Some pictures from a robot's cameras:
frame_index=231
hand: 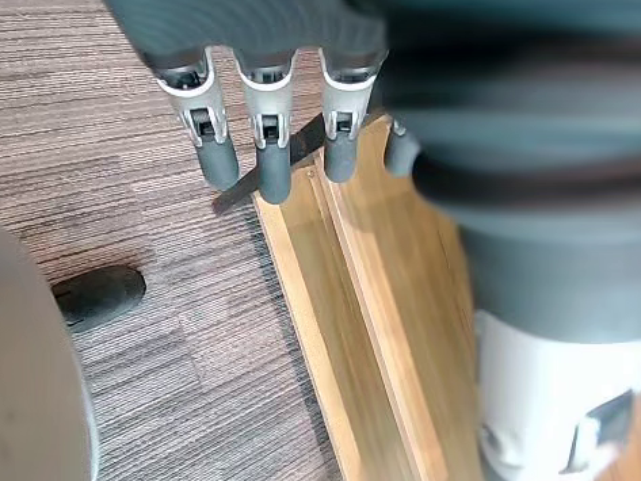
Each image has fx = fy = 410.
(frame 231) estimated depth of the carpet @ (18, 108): 19 inches
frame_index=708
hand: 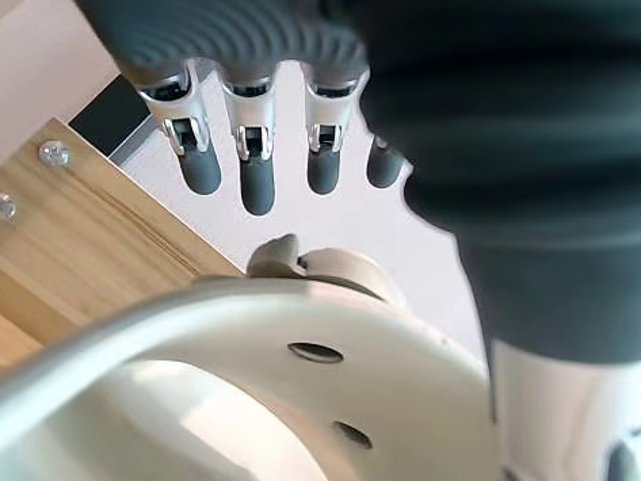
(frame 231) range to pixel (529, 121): 2 inches
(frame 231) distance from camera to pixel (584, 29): 2 inches
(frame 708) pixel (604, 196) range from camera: 2 inches
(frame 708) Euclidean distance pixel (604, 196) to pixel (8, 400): 3 inches
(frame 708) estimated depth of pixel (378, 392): 3 inches
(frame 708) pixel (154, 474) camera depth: 4 inches
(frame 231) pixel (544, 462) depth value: 3 inches
